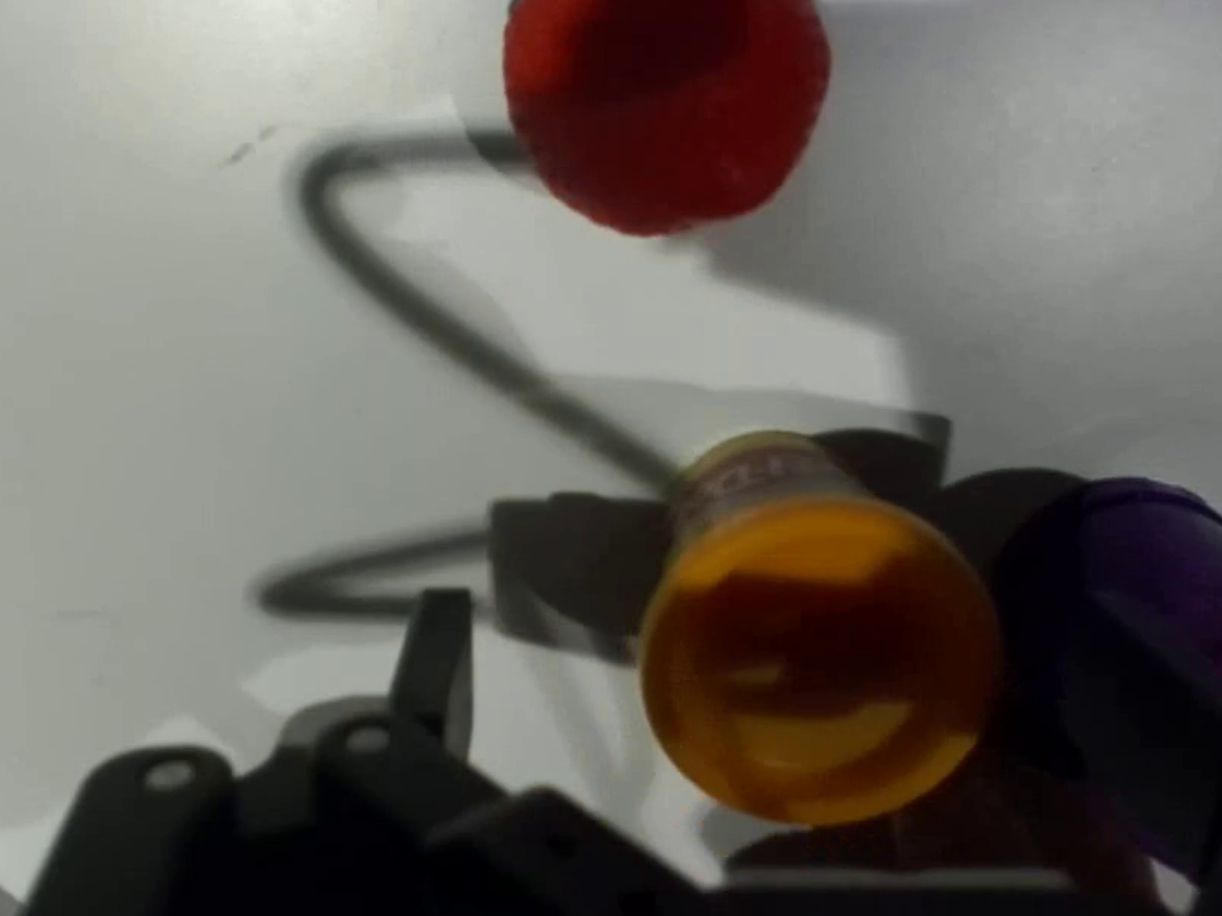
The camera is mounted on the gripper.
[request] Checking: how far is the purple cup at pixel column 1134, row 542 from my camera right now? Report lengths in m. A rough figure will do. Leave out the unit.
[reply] 0.18
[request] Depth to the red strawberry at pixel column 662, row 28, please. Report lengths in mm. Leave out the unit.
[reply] 142
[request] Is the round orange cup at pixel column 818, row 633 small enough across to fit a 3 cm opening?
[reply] nope
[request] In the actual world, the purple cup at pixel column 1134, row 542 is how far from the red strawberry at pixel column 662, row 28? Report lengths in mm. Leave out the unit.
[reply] 115
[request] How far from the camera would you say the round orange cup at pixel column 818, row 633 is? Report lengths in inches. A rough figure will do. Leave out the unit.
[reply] 6
